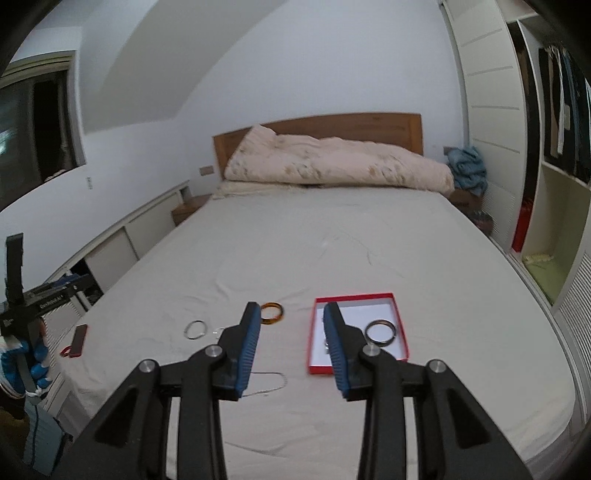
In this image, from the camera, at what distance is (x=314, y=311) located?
0.544m

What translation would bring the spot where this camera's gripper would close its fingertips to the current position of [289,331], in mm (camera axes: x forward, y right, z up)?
(405, -9, -166)

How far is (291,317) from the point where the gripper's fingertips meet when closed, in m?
0.467

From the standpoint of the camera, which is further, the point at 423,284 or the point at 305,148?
the point at 305,148

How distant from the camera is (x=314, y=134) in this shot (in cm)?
169.6

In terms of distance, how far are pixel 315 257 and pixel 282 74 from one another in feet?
5.460

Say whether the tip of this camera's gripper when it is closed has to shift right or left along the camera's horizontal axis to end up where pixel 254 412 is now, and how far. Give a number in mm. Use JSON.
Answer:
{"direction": "left", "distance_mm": 75}

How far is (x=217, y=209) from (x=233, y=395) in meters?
1.534

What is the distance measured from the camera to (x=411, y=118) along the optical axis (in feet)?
4.712

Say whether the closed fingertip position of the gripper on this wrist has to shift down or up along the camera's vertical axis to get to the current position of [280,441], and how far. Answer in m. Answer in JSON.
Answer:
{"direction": "down", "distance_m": 0.308}

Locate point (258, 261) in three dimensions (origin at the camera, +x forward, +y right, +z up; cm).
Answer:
(83.1, -12.6, -4.6)

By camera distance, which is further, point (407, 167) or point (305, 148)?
point (305, 148)

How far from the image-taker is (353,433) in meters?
0.290

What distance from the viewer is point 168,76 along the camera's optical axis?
1.260 metres

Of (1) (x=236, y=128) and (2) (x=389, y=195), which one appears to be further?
(1) (x=236, y=128)

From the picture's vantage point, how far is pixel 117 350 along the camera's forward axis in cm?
49.3

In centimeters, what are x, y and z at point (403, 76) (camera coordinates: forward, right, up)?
(128.6, 91.3, 141.2)

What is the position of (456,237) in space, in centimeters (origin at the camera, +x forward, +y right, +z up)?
(76.7, 68.3, 4.6)

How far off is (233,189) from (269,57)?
1.234 m

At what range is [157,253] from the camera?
105.3 centimetres

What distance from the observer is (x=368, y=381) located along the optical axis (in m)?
0.068

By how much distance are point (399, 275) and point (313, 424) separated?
49.3cm

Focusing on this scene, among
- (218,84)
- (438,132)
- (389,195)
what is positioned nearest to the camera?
(389,195)

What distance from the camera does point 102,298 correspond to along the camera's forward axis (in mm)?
747

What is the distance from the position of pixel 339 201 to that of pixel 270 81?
1.280m

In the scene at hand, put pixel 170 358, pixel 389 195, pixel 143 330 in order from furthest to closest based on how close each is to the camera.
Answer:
1. pixel 389 195
2. pixel 143 330
3. pixel 170 358

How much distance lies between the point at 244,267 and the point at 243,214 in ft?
1.827
